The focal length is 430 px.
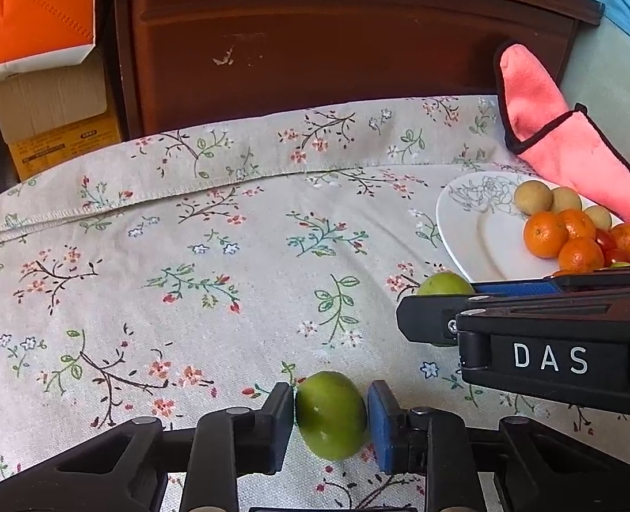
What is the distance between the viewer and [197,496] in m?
0.06

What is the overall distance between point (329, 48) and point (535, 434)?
0.30 m

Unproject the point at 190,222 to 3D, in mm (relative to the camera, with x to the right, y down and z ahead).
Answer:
(-79, -22, 266)

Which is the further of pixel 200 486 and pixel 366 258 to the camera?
pixel 366 258

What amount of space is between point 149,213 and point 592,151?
0.39 meters

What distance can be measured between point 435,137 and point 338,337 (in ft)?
0.71

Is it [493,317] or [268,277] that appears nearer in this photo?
[493,317]

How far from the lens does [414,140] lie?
34.1 centimetres

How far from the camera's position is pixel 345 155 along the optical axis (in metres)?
0.32

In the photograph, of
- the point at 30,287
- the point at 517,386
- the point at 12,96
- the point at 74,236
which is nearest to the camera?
the point at 517,386

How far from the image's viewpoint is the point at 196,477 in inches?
2.76

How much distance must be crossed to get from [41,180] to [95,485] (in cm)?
26.3

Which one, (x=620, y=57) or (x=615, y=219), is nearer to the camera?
(x=615, y=219)

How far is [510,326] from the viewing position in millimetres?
93

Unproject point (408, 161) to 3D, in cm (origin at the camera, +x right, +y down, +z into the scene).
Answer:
(7.7, -7.9, 34.7)

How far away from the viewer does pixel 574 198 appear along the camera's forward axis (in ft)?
0.93

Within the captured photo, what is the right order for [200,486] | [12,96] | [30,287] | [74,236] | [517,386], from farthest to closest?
[12,96], [74,236], [30,287], [517,386], [200,486]

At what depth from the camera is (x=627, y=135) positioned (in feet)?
1.18

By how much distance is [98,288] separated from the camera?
214 mm

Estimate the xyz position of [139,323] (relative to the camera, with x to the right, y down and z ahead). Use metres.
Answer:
(-0.088, 0.032, 0.200)

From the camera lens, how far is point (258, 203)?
0.28 metres

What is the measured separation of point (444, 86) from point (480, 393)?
0.29 metres

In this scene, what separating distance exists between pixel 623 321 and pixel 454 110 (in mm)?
325
